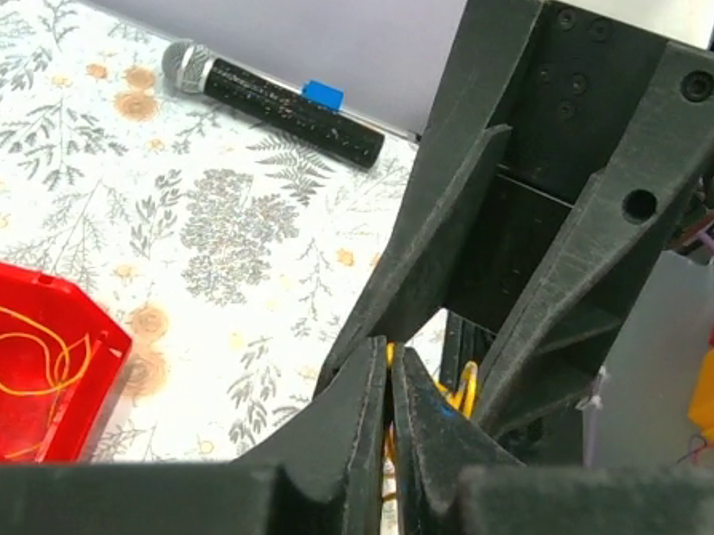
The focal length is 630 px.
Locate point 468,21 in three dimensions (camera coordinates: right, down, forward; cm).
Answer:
(3.1, -6.8, 17.2)

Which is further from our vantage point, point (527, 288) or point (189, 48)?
point (189, 48)

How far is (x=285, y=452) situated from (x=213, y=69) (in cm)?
59.8

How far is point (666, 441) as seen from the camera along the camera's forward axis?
1.942ft

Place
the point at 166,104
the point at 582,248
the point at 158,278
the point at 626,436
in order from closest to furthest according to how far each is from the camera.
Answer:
1. the point at 582,248
2. the point at 158,278
3. the point at 626,436
4. the point at 166,104

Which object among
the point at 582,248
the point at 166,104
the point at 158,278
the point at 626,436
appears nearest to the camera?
the point at 582,248

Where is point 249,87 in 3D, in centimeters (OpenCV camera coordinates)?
(-10.6, -17.9, 63.3)

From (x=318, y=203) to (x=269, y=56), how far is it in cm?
21.9

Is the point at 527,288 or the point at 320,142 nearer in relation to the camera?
the point at 527,288

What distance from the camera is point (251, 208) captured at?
0.590 m

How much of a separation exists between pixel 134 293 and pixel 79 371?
9.1 cm

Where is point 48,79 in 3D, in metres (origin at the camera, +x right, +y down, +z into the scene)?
(-0.287, -0.176, 0.602)

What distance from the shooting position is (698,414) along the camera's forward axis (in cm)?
60.8

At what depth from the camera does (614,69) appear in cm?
16.4

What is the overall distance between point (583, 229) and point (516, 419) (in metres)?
0.052

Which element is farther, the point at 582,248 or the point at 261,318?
the point at 261,318

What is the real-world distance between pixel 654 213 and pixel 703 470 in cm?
13.3

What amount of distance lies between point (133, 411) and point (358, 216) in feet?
0.933

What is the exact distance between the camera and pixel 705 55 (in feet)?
0.487

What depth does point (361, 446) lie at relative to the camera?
87 millimetres

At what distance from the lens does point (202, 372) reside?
482 millimetres

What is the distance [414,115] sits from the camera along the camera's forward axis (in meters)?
0.758

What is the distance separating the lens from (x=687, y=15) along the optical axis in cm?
16.2
